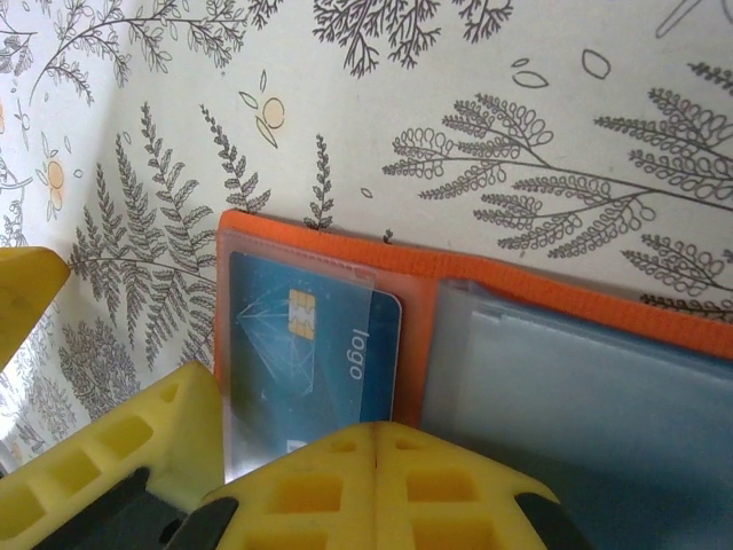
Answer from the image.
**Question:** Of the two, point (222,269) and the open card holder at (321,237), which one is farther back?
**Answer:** point (222,269)

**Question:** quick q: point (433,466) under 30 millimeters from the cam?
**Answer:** Nope

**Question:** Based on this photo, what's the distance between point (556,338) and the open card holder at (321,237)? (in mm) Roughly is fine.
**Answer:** 56

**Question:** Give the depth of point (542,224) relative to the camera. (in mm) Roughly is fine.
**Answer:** 80

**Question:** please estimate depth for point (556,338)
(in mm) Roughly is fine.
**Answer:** 75

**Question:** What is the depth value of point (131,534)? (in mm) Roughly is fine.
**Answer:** 93

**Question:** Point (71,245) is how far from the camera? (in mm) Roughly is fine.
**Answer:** 184

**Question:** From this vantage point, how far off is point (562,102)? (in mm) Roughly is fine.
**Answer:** 75

